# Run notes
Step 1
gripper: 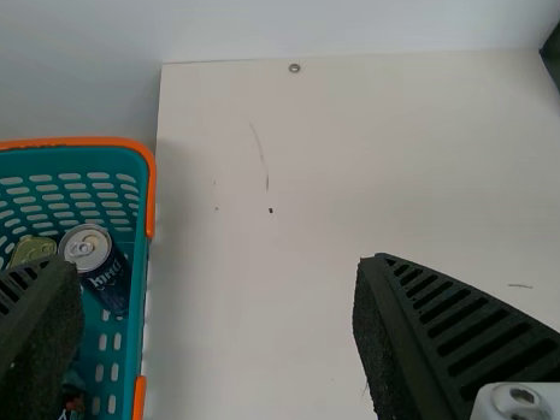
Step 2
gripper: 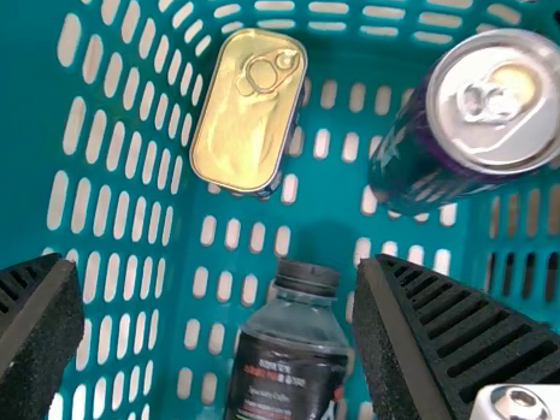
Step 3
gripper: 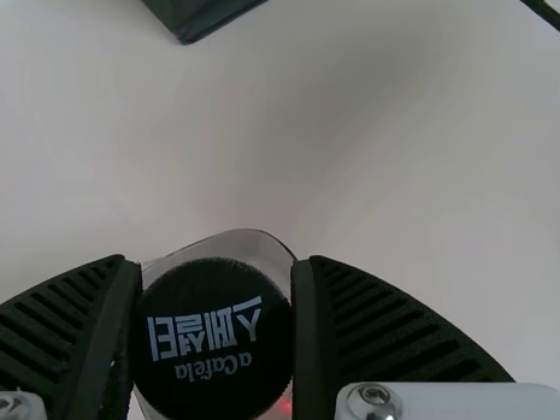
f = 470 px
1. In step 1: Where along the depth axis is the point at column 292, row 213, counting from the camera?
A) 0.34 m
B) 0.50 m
B
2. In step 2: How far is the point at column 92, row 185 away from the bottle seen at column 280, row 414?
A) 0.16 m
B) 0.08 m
A
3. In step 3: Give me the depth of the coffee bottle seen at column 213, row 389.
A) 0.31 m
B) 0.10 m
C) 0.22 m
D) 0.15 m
B
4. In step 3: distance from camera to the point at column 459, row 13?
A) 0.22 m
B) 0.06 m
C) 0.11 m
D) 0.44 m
D
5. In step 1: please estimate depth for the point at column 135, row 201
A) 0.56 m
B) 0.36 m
A
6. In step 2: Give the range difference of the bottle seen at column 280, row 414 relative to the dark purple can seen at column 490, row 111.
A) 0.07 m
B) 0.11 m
A
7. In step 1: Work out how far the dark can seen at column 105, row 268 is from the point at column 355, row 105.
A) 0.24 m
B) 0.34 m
B
